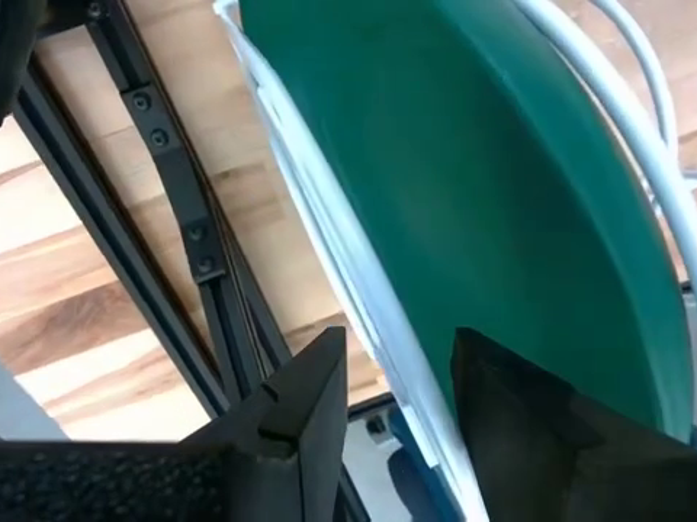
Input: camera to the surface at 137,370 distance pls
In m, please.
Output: Around 0.340m.
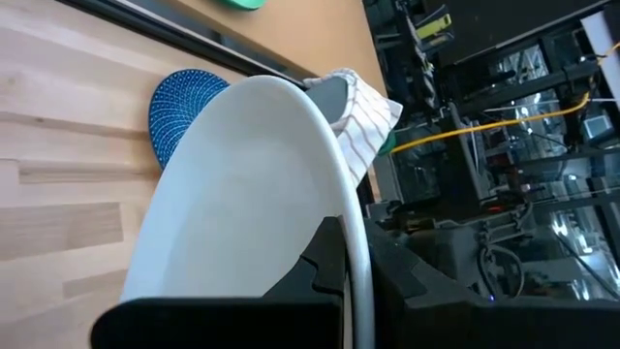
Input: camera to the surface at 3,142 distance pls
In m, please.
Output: Around 0.274m.
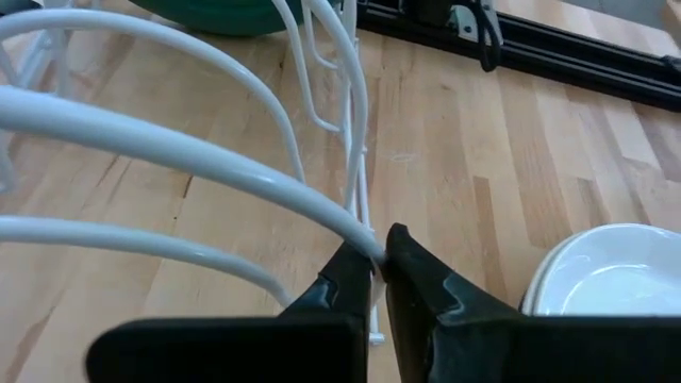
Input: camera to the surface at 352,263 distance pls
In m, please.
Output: Around 0.080m.
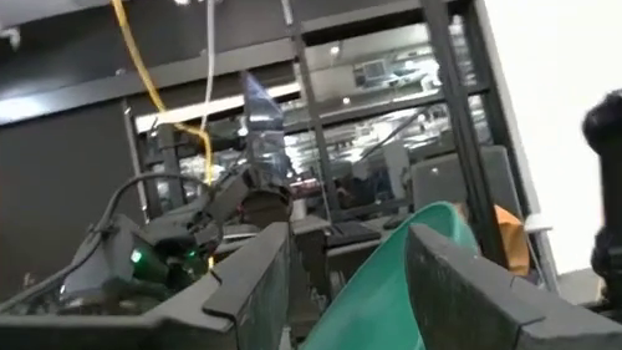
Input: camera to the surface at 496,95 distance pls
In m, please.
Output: Around 3.475m.
